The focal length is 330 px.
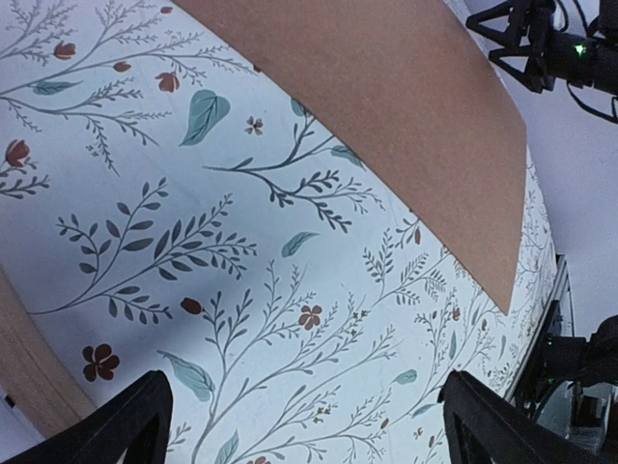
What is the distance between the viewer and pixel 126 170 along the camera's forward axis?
125mm

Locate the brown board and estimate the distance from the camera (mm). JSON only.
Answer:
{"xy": [385, 106], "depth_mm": 219}

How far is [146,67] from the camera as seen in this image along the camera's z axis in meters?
0.132

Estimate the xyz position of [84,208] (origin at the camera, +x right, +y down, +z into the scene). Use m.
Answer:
(-0.090, -0.008, 0.113)

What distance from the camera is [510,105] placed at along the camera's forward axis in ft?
1.266

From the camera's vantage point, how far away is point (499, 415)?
0.204 feet

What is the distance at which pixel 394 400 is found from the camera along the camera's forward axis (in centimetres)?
19.4

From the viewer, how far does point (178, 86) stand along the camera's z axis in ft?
0.460

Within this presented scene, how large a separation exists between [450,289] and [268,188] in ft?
0.545

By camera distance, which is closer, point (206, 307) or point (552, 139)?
point (206, 307)

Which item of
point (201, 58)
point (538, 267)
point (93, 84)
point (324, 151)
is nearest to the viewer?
point (93, 84)

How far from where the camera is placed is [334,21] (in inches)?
8.02

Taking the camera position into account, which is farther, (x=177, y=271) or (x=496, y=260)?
(x=496, y=260)

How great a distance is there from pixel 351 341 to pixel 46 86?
204mm

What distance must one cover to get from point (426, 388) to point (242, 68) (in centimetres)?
24.4

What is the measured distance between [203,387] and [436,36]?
365mm

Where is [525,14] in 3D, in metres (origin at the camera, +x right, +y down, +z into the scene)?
(0.229, -0.223, 0.240)

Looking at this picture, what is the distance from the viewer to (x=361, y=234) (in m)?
0.191
